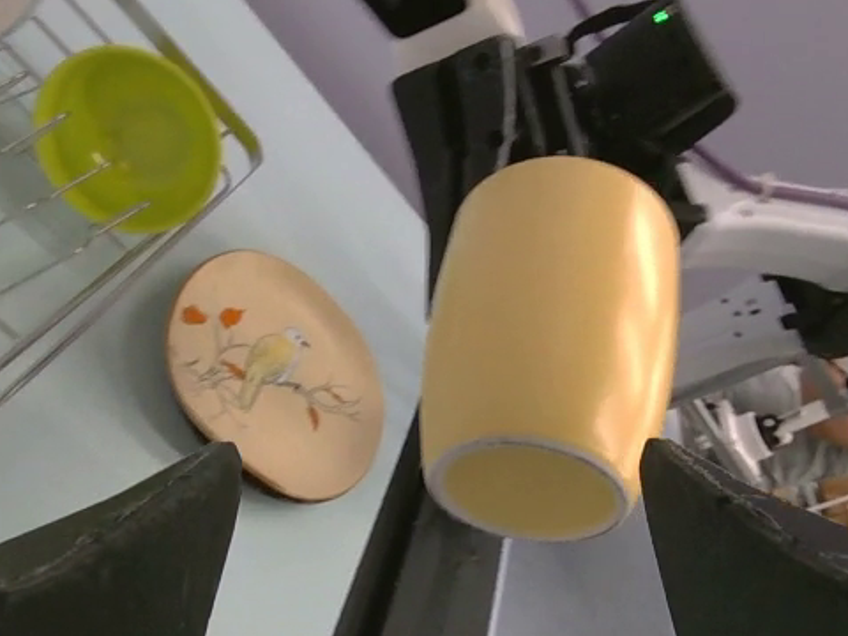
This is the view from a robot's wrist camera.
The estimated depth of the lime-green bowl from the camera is 17.6 inches.
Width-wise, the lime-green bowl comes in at 4.4 inches.
